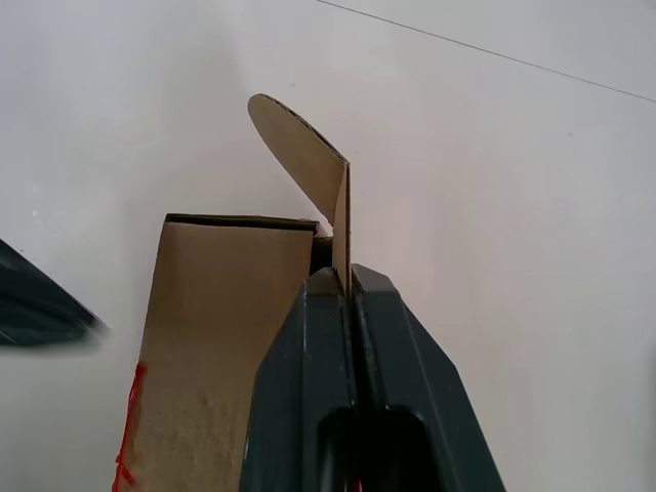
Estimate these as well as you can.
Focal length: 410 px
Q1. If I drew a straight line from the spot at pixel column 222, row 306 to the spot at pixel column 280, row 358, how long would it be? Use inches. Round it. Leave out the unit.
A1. 2

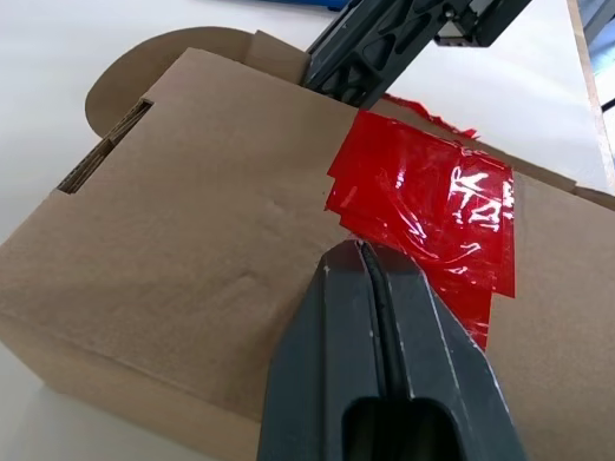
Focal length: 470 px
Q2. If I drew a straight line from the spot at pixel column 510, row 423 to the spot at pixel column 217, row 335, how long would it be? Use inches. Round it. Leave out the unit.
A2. 2

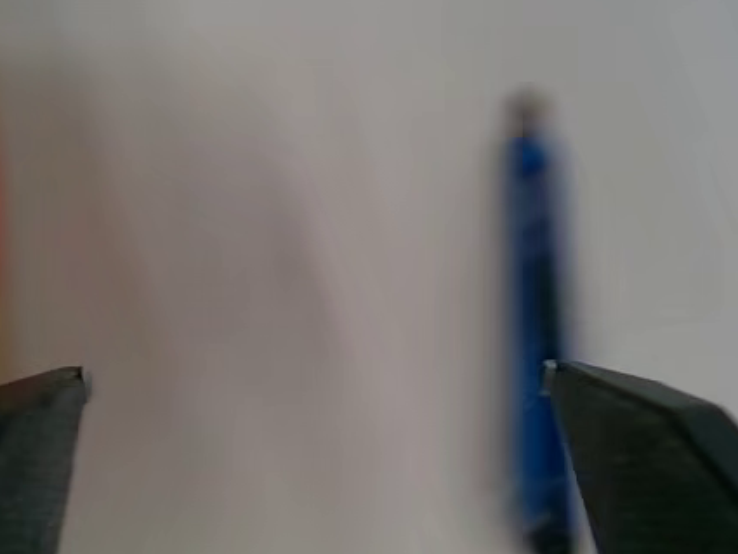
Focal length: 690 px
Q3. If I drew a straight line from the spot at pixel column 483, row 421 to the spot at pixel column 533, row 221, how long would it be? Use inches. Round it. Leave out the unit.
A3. 2

